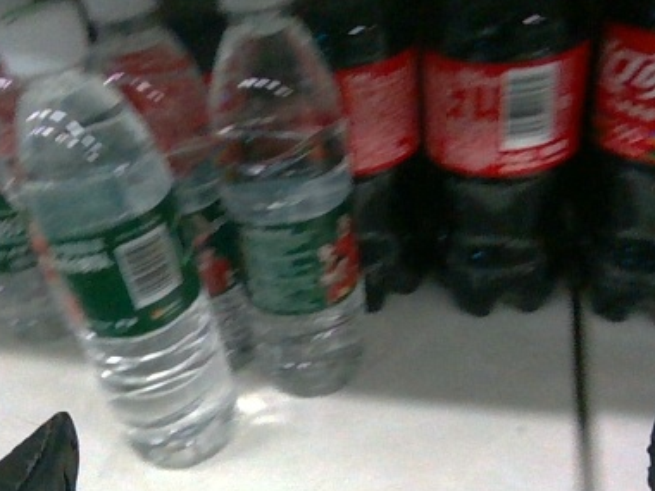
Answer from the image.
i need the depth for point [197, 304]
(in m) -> 0.305 m or so.
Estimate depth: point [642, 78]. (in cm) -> Depth: 31.8 cm.
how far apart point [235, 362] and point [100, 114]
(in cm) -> About 18.3 cm apart.
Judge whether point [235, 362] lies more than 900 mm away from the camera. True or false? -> False
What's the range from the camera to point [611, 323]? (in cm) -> Its depth is about 39.4 cm.
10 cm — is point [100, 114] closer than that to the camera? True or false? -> False
